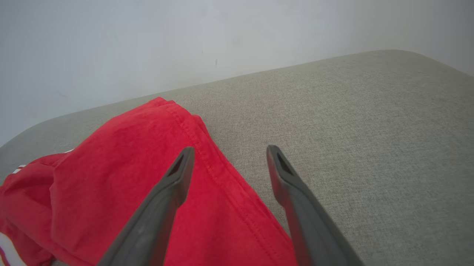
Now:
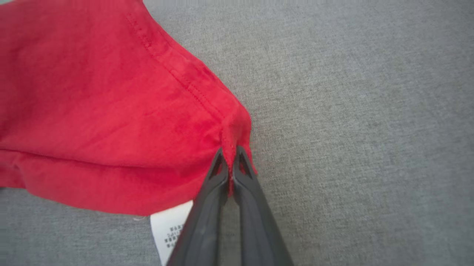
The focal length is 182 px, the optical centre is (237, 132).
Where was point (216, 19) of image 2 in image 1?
[262, 140]
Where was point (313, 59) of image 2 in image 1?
[352, 200]
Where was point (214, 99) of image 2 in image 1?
[270, 234]
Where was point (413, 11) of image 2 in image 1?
[434, 152]
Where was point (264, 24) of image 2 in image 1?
[304, 153]
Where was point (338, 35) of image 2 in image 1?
[371, 175]
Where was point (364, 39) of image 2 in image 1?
[394, 182]
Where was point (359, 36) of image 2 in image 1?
[389, 179]
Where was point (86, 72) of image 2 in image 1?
hidden
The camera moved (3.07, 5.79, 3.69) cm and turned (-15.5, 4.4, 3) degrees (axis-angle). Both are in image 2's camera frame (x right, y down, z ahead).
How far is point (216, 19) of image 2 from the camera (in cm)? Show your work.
In image 1: (262, 140)
Lens distortion: small
Without the rotation = (262, 140) rotated by (15.5, -4.4, -3) degrees = (247, 89)
Parallax in y = 89 − 19 = 70 px
Pixels from centre = 89 − 132 = -43 px
Depth = (focal length × move down − pixels from centre × move ahead) ÷ parallax = (182 × 5.79 − (-43) × 3.69) ÷ 70 = (1053.78 − (-158.67)) ÷ 70 = 1212.45 ÷ 70 = 17.3 cm
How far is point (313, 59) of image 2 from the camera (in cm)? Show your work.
In image 1: (352, 200)
Lens distortion: small
Without the rotation = (352, 200) rotated by (15.5, -4.4, -3) degrees = (330, 141)
Parallax in y = 141 − 59 = 82 px
Pixels from centre = 141 − 132 = 9 px
Depth = (focal length × move down − pixels from centre × move ahead) ÷ parallax = (182 × 5.79 − 9 × 3.69) ÷ 82 = (1053.78 − 33.21) ÷ 82 = 1020.57 ÷ 82 = 12.4 cm
